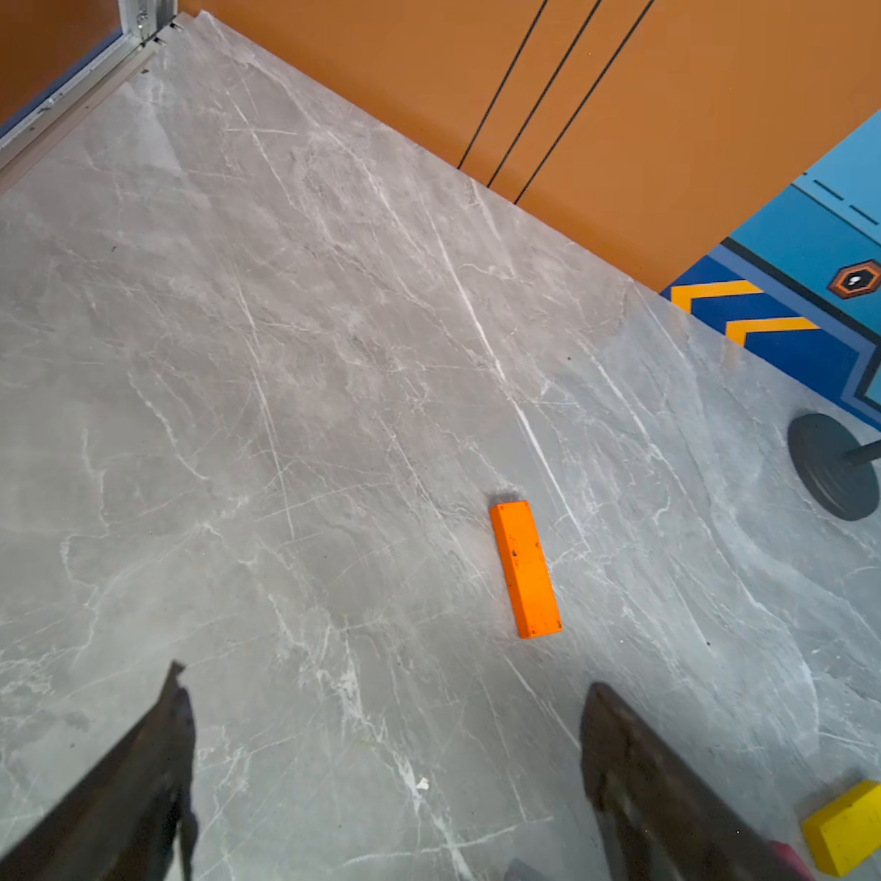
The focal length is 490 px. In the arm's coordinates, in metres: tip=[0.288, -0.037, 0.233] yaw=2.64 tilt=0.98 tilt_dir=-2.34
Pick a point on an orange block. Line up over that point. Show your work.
Orange block: at (518, 539)
Where the gripper would land: (251, 701)
Gap right in the picture ≈ 0.177 m
Gap up in the picture ≈ 0.098 m
Picture right, in the arm's axes = (cos(yaw), sin(yaw)) = (cos(2.64), sin(2.64)) = (-0.877, 0.481)
Picture up, in the arm's axes = (-sin(yaw), cos(yaw)) = (-0.481, -0.877)
Move = gap right × picture right + gap up × picture up = 0.177 × (-0.877, 0.481) + 0.098 × (-0.481, -0.877) = (-0.202, -0.001) m
New position = tip + move = (0.288, -0.037) + (-0.202, -0.001) = (0.086, -0.038) m
Distance to move = √((-0.202)² + (-0.001)²) = 0.202 m
Lined up to begin with (within 0.02 m)? 0.202 ≥ 0.02, so no
